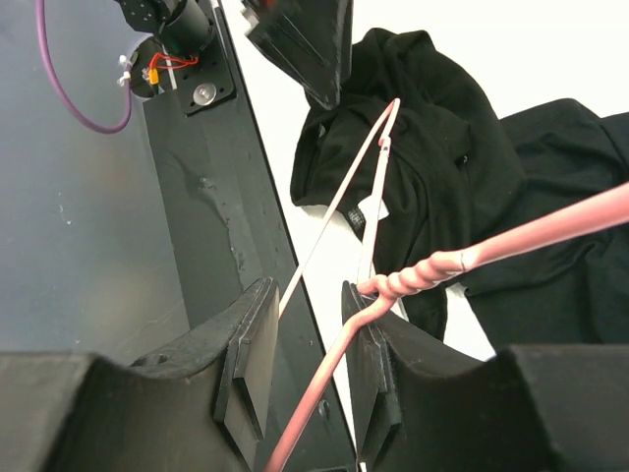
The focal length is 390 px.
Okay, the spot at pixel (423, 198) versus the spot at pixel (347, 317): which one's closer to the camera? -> spot at pixel (347, 317)
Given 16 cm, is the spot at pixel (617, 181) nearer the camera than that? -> No
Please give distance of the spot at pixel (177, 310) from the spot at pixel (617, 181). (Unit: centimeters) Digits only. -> 43
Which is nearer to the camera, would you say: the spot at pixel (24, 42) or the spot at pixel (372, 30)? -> spot at pixel (372, 30)
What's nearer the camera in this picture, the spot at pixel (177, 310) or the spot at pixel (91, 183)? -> spot at pixel (177, 310)
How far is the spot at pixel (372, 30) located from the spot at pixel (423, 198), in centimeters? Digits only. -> 21
